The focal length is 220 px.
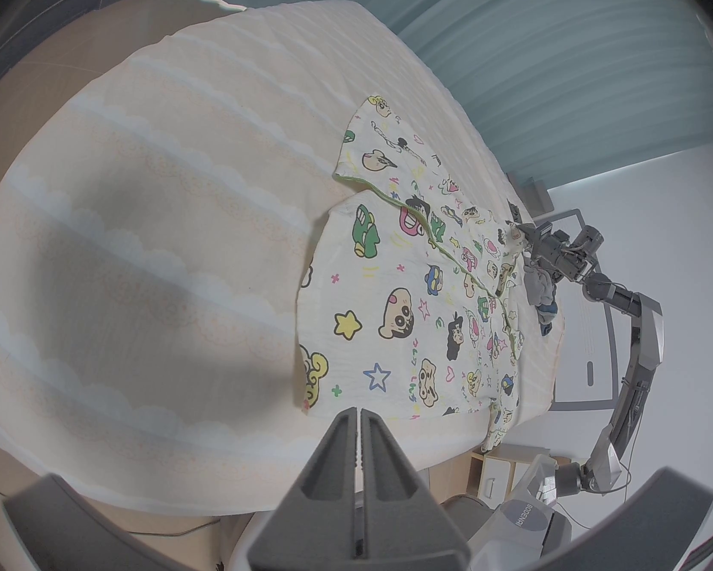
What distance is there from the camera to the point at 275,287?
0.462 feet

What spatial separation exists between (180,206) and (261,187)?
0.196 feet

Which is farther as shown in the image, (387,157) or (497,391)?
(497,391)

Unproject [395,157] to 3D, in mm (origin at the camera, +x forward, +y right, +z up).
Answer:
(274, 52, 173)

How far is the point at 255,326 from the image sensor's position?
126 mm

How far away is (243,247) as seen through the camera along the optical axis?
0.133m

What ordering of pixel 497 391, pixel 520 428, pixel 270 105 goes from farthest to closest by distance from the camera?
pixel 520 428 → pixel 497 391 → pixel 270 105

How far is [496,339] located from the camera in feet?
1.218

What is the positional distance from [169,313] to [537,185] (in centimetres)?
251.0

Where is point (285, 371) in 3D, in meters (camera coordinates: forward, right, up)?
(0.129, -0.044, -0.053)

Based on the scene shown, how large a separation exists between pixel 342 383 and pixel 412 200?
0.662 feet

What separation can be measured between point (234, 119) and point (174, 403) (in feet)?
0.690

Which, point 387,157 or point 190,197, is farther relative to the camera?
point 387,157

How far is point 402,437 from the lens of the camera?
17.7cm

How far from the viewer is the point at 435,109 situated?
53.9cm

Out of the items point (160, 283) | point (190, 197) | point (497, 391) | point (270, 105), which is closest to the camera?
point (160, 283)

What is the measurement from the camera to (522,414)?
51.9 cm

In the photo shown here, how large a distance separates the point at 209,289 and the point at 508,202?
1278 millimetres

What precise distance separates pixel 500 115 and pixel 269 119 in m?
1.730

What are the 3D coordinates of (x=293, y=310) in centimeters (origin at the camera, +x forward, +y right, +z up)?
(14.4, -4.2, -1.6)

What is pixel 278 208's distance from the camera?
0.157 m

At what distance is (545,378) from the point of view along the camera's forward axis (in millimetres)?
829

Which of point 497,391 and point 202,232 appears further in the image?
point 497,391
